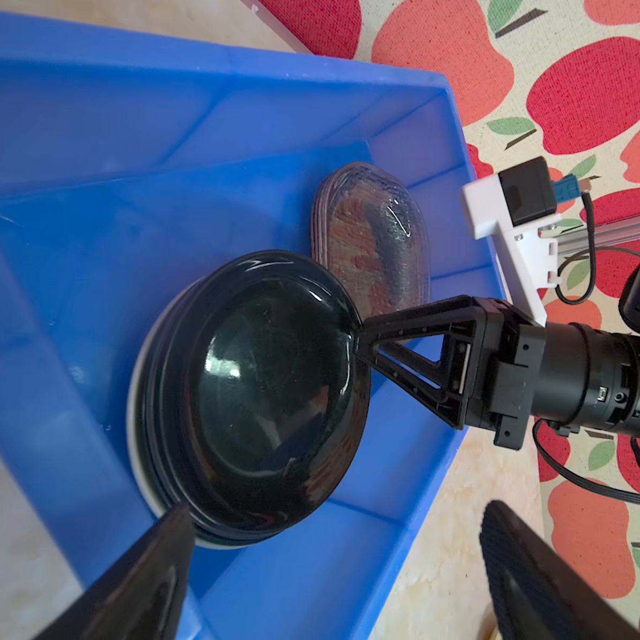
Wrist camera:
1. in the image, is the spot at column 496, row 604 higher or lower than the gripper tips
lower
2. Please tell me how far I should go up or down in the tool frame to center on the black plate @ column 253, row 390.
4.1 cm down
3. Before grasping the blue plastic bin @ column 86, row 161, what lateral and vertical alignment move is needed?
11.0 cm left and 7.3 cm up
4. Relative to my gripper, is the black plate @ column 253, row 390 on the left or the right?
left
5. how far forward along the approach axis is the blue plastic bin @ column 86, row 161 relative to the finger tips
about 11.0 cm
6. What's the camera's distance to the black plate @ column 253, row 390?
about 20.5 cm
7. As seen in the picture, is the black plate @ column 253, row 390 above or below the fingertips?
above
